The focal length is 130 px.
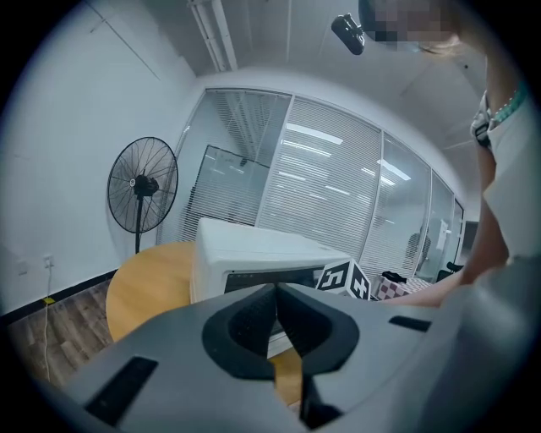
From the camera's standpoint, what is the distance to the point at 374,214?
1067 millimetres

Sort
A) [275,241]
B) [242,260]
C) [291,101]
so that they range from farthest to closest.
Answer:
1. [291,101]
2. [275,241]
3. [242,260]

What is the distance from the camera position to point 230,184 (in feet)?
3.78

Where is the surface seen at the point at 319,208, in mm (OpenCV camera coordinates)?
(419, -77, 1092)

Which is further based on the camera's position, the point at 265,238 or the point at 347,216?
the point at 347,216

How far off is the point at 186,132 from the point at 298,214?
1.52 meters

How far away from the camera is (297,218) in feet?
3.61

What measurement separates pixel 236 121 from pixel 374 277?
223.0cm

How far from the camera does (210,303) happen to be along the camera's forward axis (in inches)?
2.64

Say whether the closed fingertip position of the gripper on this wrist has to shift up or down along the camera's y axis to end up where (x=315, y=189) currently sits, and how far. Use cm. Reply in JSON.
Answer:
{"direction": "up", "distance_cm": 29.6}

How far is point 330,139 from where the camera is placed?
1.06 metres

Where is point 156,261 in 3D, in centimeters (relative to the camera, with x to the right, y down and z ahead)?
(-51.1, 19.9, 43.6)

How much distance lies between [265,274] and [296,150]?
1.15 metres

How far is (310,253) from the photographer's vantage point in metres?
0.29

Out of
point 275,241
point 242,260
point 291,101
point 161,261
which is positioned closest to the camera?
point 242,260

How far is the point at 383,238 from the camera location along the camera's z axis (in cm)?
108.0

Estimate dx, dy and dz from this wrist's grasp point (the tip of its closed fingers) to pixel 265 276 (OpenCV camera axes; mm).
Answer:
(-19, 42, 85)

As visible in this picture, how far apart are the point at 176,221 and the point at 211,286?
1.46 meters

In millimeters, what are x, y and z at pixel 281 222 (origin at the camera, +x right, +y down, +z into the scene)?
(87, 50, 1106)

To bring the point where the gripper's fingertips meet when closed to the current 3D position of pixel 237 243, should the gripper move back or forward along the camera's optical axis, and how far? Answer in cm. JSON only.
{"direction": "forward", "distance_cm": 11.1}

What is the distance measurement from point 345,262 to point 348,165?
1222 millimetres

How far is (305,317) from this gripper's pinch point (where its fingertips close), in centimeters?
4.6

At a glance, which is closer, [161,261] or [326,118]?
[161,261]

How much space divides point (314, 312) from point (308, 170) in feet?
3.83

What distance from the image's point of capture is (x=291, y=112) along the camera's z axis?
1.06 metres

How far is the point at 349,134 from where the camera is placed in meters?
1.05

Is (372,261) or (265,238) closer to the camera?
(265,238)
